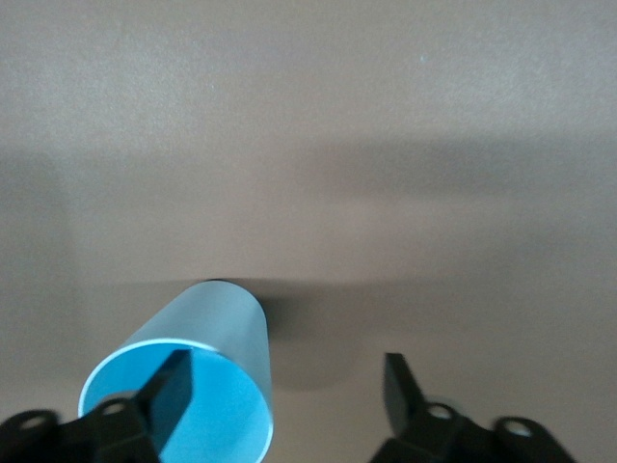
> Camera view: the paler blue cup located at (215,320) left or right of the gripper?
left
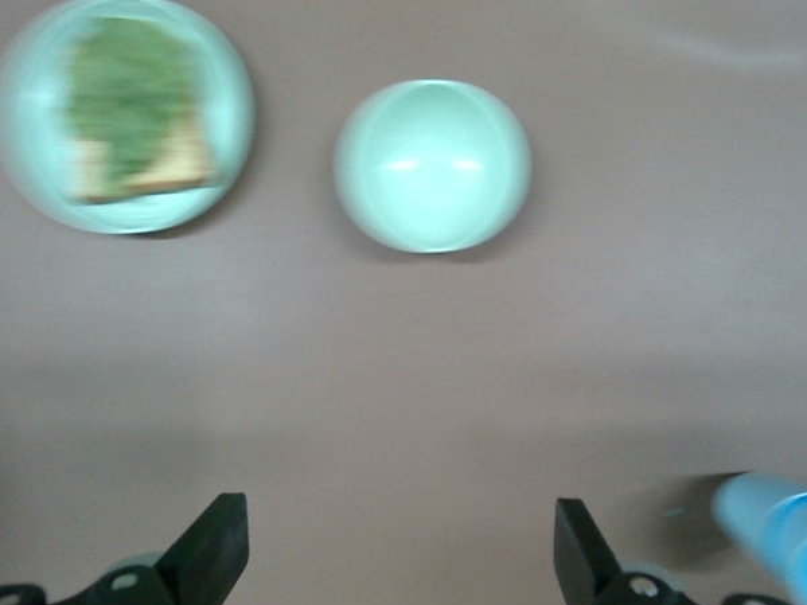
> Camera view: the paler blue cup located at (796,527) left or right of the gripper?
right
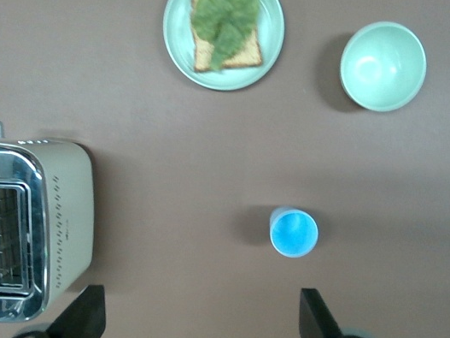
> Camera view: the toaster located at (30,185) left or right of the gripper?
left
